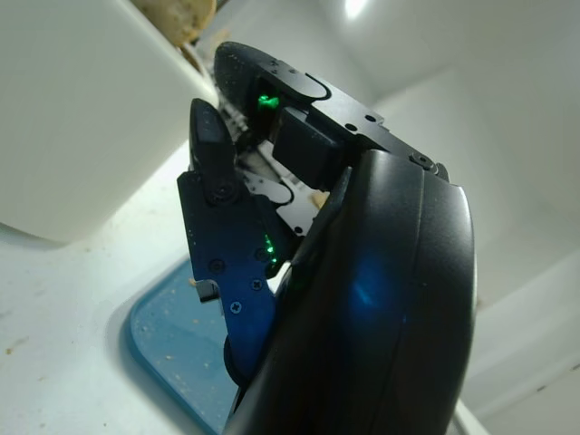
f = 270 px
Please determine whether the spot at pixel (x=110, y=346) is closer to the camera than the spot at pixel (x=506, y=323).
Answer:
yes
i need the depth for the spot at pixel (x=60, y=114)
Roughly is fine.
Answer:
150 millimetres
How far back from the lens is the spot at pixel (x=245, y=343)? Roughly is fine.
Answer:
68 millimetres
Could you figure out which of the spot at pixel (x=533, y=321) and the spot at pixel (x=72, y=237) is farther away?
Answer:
the spot at pixel (x=533, y=321)
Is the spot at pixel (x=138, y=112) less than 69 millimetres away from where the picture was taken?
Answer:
no
